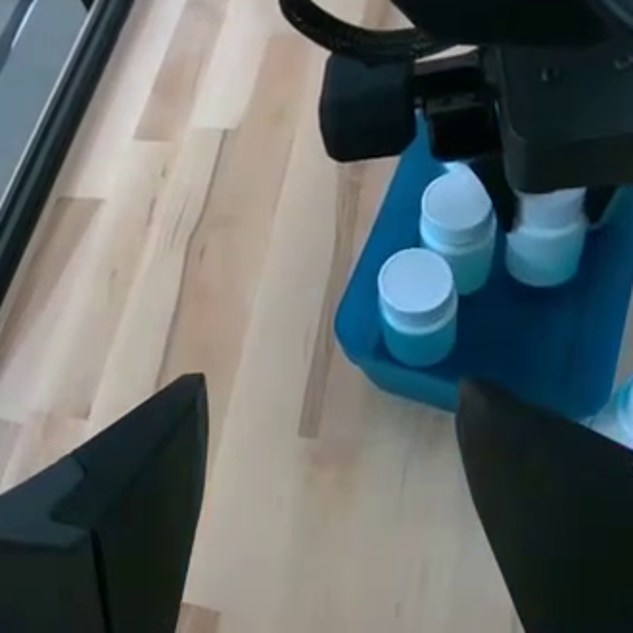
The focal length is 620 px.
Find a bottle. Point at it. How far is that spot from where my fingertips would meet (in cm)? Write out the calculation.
Where the fingertips would meet: at (335, 406), depth ≈ 11.0 cm
Bottle: at (419, 300), depth ≈ 29.5 cm
Forward = object depth - fingertip depth = 29.5 - 11.0 = 18.5 cm
Right of the fingertips ≈ 5.7 cm
Down from the fingertips ≈ -1.8 cm
Distance = √(forward² + right² + down²) = √(18.5² + 5.7² + (-1.8)²) = 19.4 cm
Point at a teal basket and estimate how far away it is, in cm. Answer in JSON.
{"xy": [538, 344], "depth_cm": 34.6}
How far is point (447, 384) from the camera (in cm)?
29.4
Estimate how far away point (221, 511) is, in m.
0.343
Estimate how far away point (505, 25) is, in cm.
15.1
